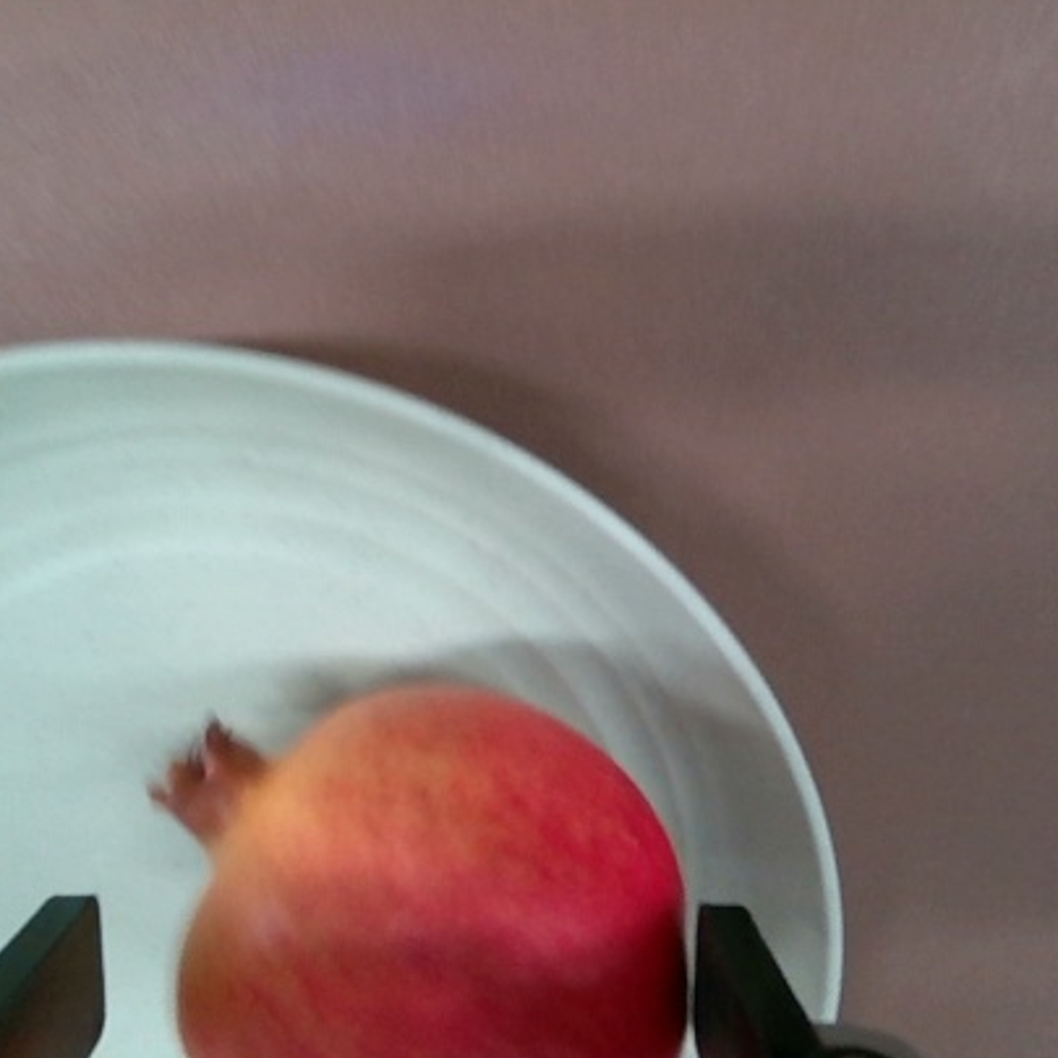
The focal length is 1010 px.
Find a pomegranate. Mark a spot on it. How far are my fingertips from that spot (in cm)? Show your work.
Where the fingertips would meet: at (407, 923), depth ≈ 16.4 cm
Pomegranate: at (440, 931), depth ≈ 12.8 cm
Ahead = object depth − fingertip depth = 12.8 − 16.4 = -3.6 cm
Right of the fingertips ≈ 0.6 cm
Down from the fingertips ≈ -1.2 cm
Total distance = √(ahead² + right² + down²) = √((-3.6)² + 0.6² + (-1.2)²) = 3.8 cm
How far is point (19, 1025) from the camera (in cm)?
12.2
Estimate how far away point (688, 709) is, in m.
0.18
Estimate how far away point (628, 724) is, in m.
0.18
